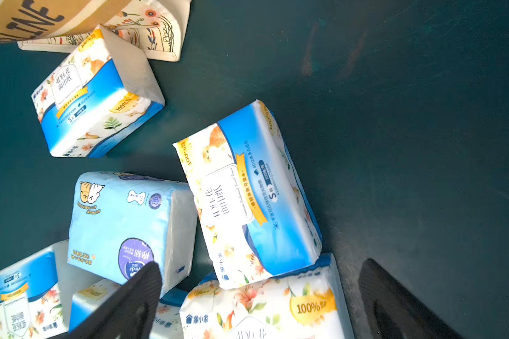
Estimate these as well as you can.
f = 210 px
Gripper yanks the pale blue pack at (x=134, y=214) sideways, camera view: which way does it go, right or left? right
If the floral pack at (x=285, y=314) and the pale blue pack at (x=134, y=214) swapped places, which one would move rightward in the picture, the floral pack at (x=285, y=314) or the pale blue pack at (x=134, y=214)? the pale blue pack
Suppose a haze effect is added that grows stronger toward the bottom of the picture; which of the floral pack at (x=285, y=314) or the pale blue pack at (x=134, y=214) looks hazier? the floral pack
